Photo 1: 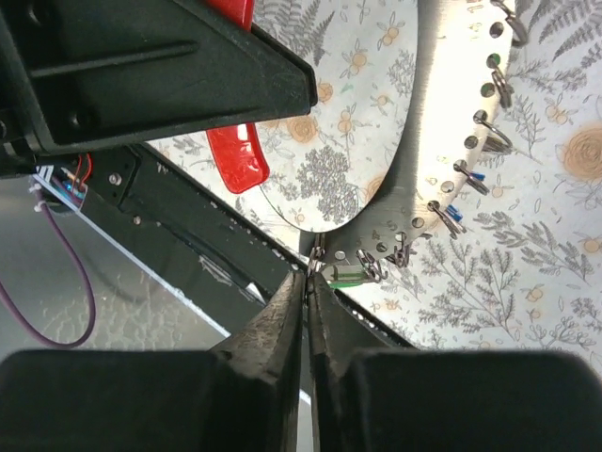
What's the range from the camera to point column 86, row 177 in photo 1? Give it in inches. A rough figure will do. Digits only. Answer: 20
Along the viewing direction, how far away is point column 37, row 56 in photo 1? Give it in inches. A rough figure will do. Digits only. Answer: 5
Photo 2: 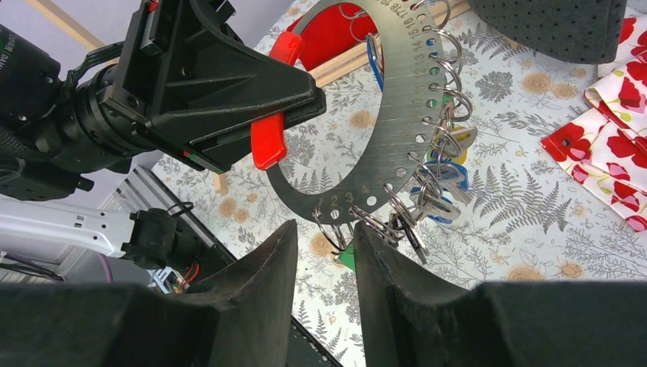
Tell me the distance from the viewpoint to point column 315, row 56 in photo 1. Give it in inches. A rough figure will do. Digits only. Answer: 15
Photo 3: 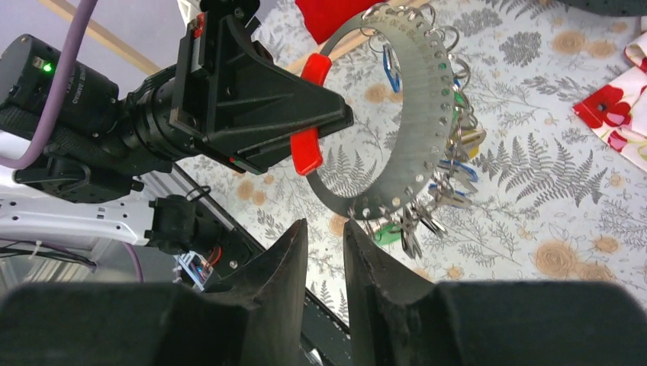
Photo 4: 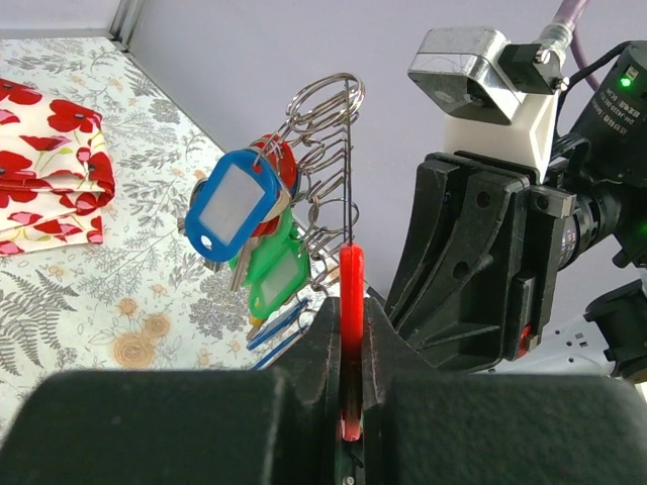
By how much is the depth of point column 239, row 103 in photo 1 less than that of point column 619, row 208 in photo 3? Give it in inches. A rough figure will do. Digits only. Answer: 10
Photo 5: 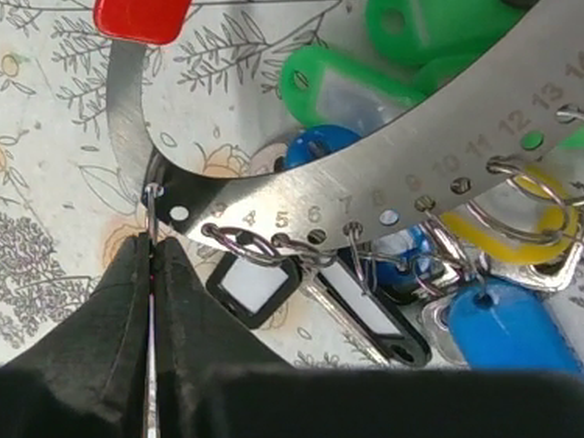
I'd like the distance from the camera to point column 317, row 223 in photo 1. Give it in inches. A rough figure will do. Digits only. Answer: 17
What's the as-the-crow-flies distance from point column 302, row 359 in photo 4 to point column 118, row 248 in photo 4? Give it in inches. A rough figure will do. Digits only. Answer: 21
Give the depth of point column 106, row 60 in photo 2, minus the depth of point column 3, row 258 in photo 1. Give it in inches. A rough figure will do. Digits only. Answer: -15
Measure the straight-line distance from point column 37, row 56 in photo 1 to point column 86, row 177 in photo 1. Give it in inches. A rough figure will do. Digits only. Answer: 17
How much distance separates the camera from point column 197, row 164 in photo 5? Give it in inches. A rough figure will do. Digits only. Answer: 8
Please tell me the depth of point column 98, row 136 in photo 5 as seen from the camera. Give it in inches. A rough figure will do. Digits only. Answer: 9
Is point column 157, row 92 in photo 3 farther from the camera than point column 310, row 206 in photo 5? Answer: Yes.
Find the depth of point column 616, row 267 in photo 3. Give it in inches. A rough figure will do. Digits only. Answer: 15
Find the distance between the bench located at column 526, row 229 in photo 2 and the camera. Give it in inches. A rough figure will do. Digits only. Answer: 17
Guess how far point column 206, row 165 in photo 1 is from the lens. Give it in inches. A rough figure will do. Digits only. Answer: 18
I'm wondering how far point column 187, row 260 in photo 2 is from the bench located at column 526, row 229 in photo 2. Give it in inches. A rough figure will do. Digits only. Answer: 21
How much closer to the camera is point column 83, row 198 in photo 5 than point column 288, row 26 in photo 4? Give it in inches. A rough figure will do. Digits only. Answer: 19
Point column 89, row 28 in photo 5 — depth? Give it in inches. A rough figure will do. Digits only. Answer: 8
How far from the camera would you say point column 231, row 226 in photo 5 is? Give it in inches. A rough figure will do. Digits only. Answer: 6
